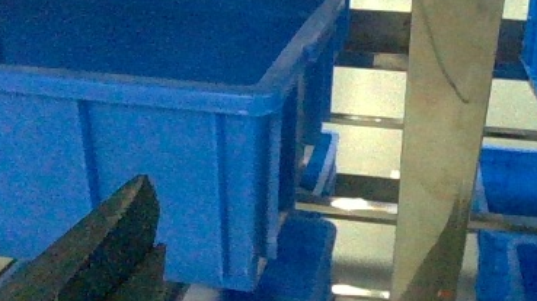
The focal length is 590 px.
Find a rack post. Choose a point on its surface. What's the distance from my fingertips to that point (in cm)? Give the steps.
Where the fingertips would meet: pixel (403, 197), depth ≈ 10.0 cm
Rack post: pixel (457, 67), depth ≈ 26.2 cm
Forward = object depth - fingertip depth = 26.2 - 10.0 = 16.2 cm
Right of the fingertips ≈ 3.8 cm
Down from the fingertips ≈ -2.1 cm
Distance = √(forward² + right² + down²) = √(16.2² + 3.8² + (-2.1)²) = 16.8 cm
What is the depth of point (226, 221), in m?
0.434
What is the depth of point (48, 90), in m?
0.399
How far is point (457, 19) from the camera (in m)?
0.250
